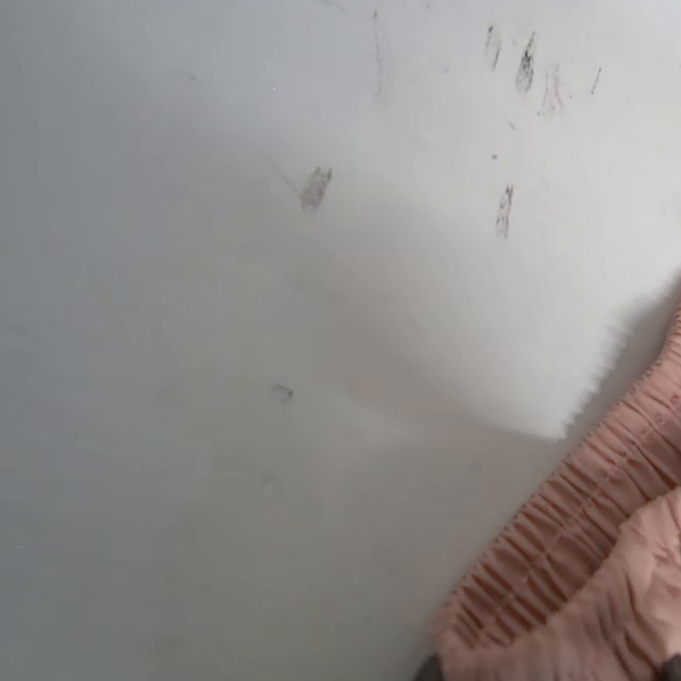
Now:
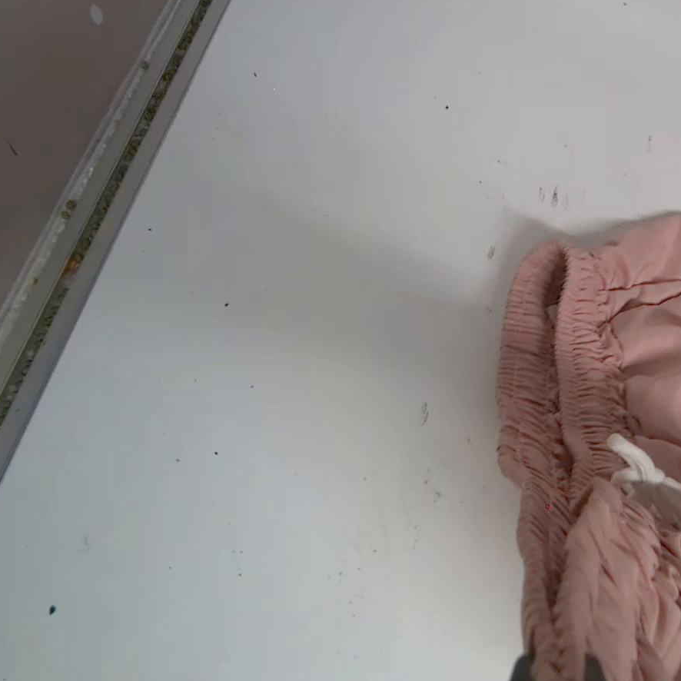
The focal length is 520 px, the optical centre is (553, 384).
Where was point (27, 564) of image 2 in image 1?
out of view
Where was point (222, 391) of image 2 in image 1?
out of view
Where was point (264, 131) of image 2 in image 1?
out of view
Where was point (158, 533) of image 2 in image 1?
out of view
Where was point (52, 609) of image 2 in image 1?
out of view
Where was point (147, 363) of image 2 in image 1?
out of view
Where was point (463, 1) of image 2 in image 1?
out of view
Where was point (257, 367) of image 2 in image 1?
out of view
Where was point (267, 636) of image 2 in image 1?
out of view
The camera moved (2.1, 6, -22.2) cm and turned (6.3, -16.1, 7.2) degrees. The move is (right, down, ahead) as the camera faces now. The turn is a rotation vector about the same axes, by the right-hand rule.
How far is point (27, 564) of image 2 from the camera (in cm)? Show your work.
In image 1: out of view, so can't triangulate
Depth by eye ≈ 24.5 cm
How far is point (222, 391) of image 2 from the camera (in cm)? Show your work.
In image 1: out of view, so can't triangulate
Depth by eye ≈ 28.2 cm
